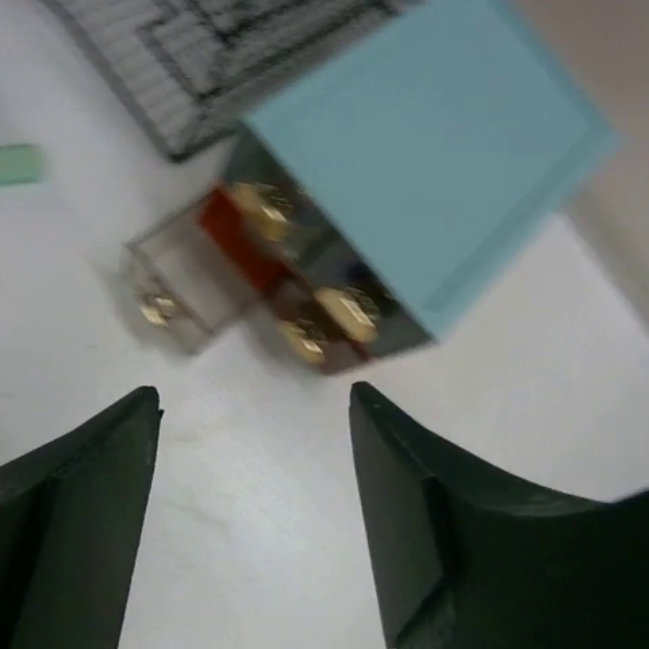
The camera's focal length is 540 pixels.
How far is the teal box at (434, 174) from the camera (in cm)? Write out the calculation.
Actual span ≈ 15.8 cm
Endpoints: (337, 58), (508, 263)
Span in pixels = √((508 − 337)² + (263 − 58)²) = 267 px
Distance = focal length × actual span / span in pixels = 540 × 15.8 / 267 = 32.0 cm
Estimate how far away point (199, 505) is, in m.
0.375
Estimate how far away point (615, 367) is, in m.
0.526
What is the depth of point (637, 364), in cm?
53.6
